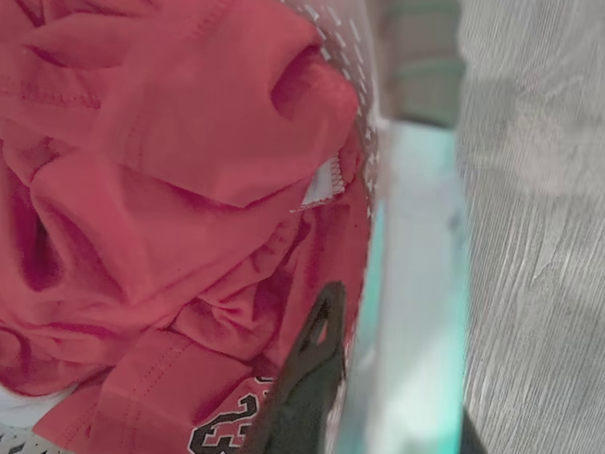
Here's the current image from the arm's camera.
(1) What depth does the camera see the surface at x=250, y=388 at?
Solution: 7.7 in.
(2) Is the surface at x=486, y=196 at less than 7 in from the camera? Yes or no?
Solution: No.
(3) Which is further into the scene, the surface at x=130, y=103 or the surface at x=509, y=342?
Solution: The surface at x=509, y=342.
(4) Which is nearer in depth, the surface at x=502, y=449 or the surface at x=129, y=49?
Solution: The surface at x=129, y=49.
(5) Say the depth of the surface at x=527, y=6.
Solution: 12.1 in.
